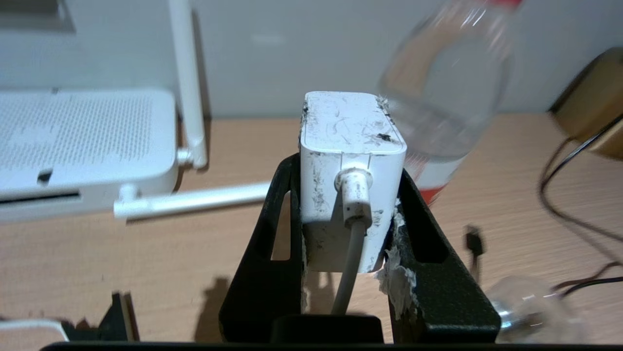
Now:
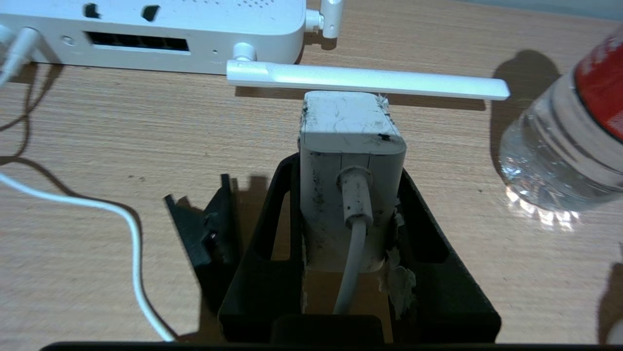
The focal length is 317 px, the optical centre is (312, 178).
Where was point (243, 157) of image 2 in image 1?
[135, 274]
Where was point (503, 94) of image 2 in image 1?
hidden
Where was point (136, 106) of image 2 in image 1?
[35, 251]
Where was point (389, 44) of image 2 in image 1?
[250, 160]
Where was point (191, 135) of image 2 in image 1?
[88, 265]
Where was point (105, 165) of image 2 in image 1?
[4, 310]
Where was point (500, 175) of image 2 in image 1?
hidden
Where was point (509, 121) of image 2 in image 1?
hidden
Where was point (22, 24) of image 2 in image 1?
out of view
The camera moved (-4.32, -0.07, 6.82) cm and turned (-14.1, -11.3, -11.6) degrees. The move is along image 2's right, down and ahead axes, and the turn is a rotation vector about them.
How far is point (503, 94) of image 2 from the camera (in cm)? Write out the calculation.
Match in image 1: hidden, so can't triangulate
Depth by eye ≈ 18.2 cm
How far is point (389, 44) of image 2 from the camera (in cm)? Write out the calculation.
Match in image 1: (250, 160)
Lens distortion: small
With the camera's turn undone = (250, 160) rotated by (14.1, 11.3, 11.6) degrees = (325, 74)
Shift in x = 325 - 389 = -64 px
Pixels from centre = 325 - 312 = 13 px
Depth = (focal length * move right - pixels from centre * move ahead) / shift = (317 * (-4.32) - 13 * 6.82) / (-64) = (-1369.44 - 88.66) / (-64) = -1458.1 / (-64) = 22.8 cm
